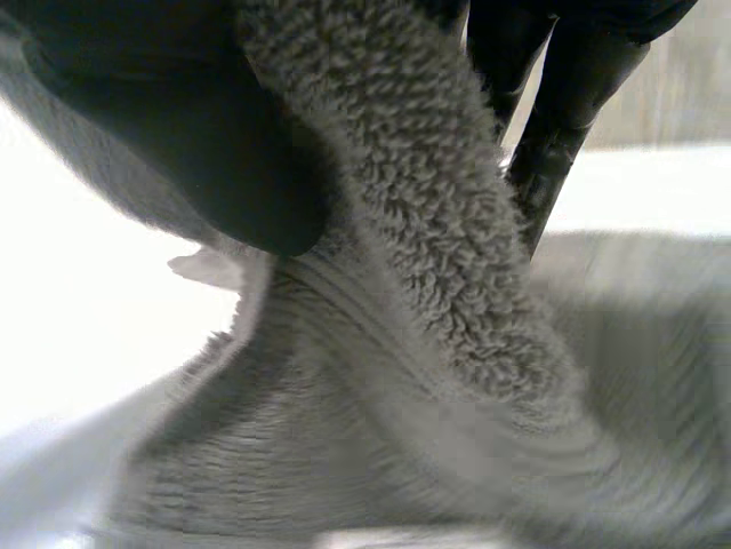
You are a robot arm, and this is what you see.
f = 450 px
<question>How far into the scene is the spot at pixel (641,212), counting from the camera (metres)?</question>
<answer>0.422 m</answer>
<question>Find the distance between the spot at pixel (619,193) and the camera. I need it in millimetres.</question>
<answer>461 mm</answer>
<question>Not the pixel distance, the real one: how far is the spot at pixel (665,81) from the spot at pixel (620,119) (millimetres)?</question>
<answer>61 mm</answer>
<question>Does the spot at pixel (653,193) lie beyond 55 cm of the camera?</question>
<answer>nope</answer>
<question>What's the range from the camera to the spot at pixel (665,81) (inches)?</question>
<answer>21.2 in</answer>
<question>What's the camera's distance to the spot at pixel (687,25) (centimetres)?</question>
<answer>50.8 cm</answer>
